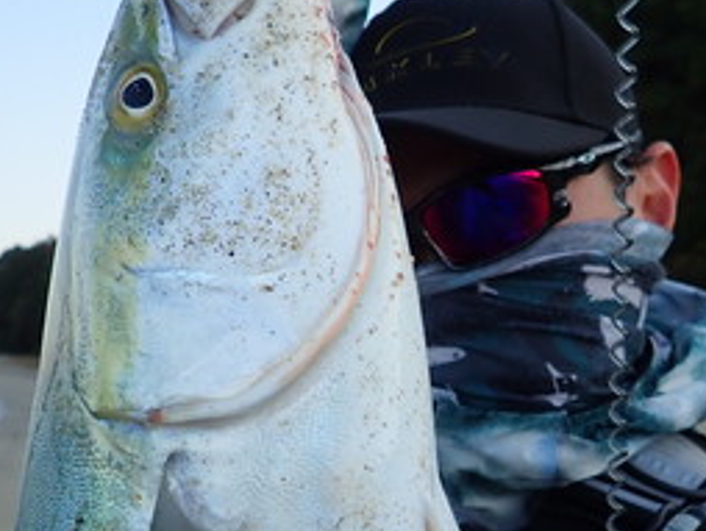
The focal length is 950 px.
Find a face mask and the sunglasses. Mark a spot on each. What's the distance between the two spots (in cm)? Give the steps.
Face mask: at (540, 321), depth ~ 62.3 cm
Sunglasses: at (498, 209), depth ~ 63.5 cm
Difference across the image ~ 7.9 cm
Depth difference = 63.5 - 62.3 = 1.2 cm
Straight-line distance = sqrt(difference across the image**2 + depth difference**2) = sqrt(7.9**2 + 1.2**2) = 8.0 cm
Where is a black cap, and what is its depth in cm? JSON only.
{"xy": [493, 70], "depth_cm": 64.6}
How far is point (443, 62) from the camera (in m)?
0.656
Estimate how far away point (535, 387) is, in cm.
61.4
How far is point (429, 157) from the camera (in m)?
0.654
